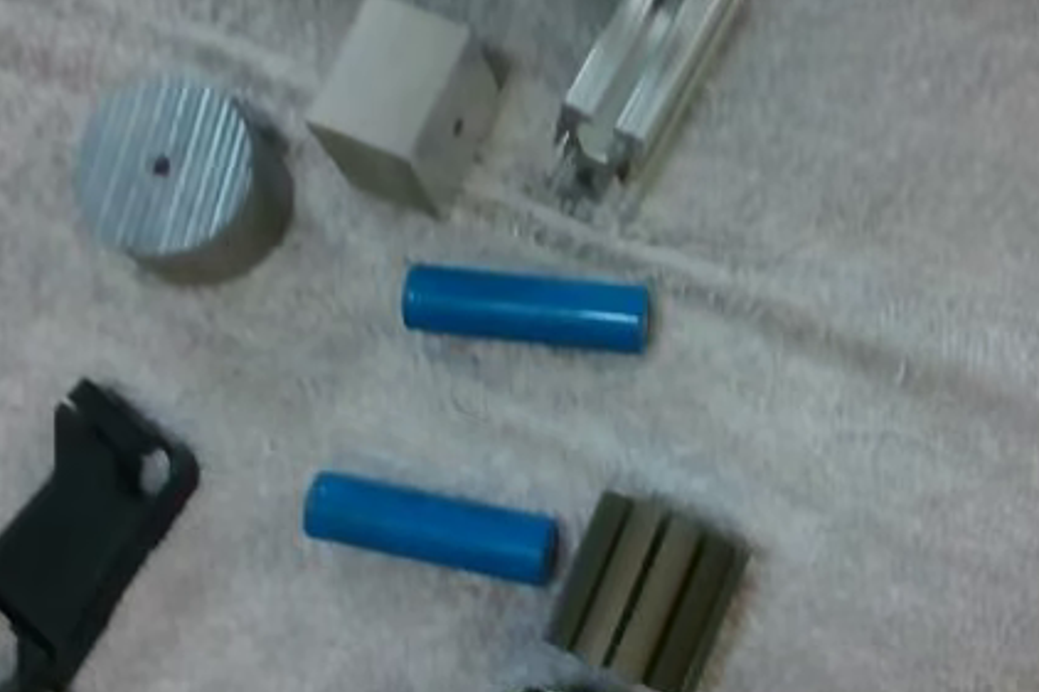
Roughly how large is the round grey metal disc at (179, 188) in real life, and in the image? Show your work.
True span ≈ 4.9 cm
Edge pixels: (143, 261), (227, 94)
Span in pixels = √((227 − 143)² + (261 − 94)²) = 187 px
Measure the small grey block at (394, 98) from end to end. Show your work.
True span ≈ 4.5 cm
Edge pixels: (333, 68), (481, 142)
Span in pixels = √((481 − 333)² + (142 − 68)²) = 165 px
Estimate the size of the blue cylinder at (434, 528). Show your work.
True span ≈ 6.6 cm
Edge pixels: (307, 503), (553, 553)
Span in pixels = √((553 − 307)² + (553 − 503)²) = 251 px
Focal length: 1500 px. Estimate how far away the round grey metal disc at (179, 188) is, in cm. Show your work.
Distance = focal length × true span / span in pixels = 1500 × 4.9 / 187 = 39.3 cm
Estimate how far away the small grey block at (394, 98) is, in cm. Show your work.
Distance = focal length × true span / span in pixels = 1500 × 4.5 / 165 = 40.9 cm
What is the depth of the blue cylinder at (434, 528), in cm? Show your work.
Distance = focal length × true span / span in pixels = 1500 × 6.6 / 251 = 39.4 cm
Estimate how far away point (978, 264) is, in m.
0.395
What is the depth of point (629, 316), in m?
0.388
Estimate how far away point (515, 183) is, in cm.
41.2
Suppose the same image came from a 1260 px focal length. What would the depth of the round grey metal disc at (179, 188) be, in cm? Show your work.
Distance = focal length × true span / span in pixels = 1260 × 4.9 / 187 = 33.0 cm
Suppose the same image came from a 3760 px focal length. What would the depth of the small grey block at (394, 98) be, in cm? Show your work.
Distance = focal length × true span / span in pixels = 3760 × 4.5 / 165 = 102.5 cm
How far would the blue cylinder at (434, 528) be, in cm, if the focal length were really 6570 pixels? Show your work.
Distance = focal length × true span / span in pixels = 6570 × 6.6 / 251 = 172.8 cm
